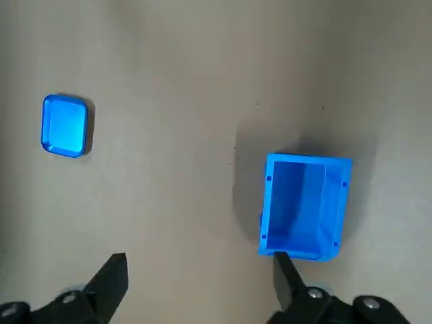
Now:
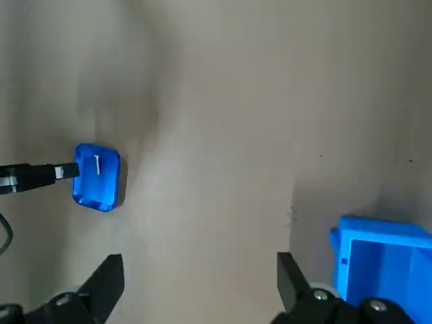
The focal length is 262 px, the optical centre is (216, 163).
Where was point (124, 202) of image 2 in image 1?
[92, 149]
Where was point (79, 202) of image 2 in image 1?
[49, 150]
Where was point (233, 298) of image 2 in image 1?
[188, 227]
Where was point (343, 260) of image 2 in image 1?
[268, 177]
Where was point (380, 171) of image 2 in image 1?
[302, 115]
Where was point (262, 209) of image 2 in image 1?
[211, 150]
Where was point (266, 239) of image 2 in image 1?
[214, 175]
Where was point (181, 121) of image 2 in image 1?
[142, 75]
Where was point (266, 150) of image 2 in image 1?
[214, 99]
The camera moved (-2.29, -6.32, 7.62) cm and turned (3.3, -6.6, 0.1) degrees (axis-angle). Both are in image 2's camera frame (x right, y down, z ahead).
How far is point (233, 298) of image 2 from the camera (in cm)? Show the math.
In image 1: (188, 227)
Lens distortion: small
Without the rotation = (188, 227) rotated by (-3.3, 6.6, -0.1) degrees = (218, 243)
Parallax in y = 243 - 298 = -55 px
Pixels from centre = 243 - 163 = 80 px
Depth = (focal length * move down - pixels from centre * move ahead) / parallax = (262 * (-6.32) - 80 * 7.62) / (-55) = (-1655.84 - 609.6) / (-55) = -2265.44 / (-55) = 41.2 cm
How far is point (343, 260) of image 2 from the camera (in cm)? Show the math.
In image 1: (268, 177)
Lens distortion: small
Without the rotation = (268, 177) rotated by (-3.3, 6.6, -0.1) degrees = (301, 193)
Parallax in y = 193 - 260 = -67 px
Pixels from centre = 193 - 163 = 30 px
Depth = (focal length * move down - pixels from centre * move ahead) / parallax = (262 * (-6.32) - 30 * 7.62) / (-67) = (-1655.84 - 228.6) / (-67) = -1884.44 / (-67) = 28.1 cm
